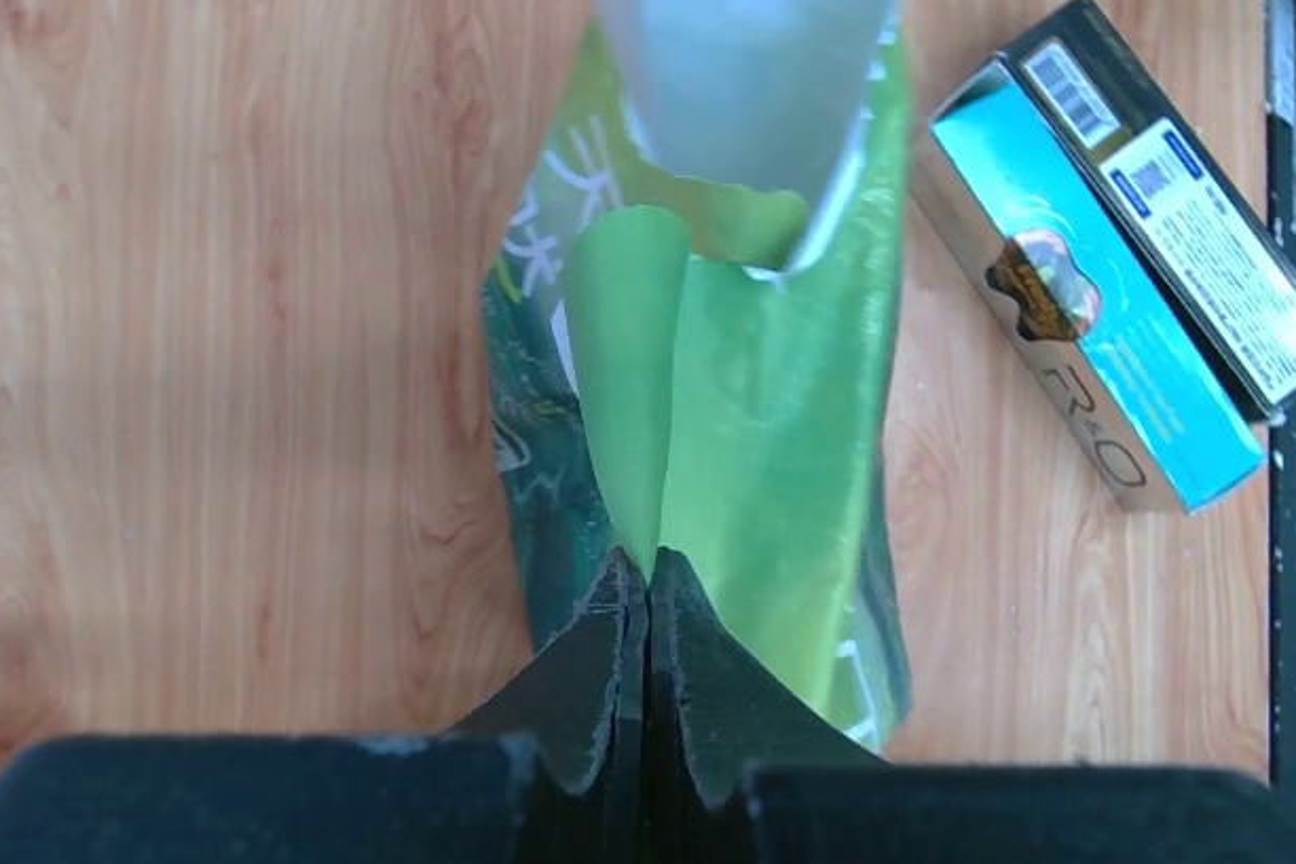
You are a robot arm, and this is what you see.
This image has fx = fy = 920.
(1) How far away does the green bag near (650, 453) sit from the point where this was shot? Tell me briefly.
Solution: 138mm from the camera.
(2) Estimate the physical length of the box near (1172, 332) from the picture. Answer in a sentence.
Solution: That's around 193mm.
(3) how far the box near (1172, 332) from the green bag near (650, 453)
Tell me briefly.
Solution: Straight line: 307mm.
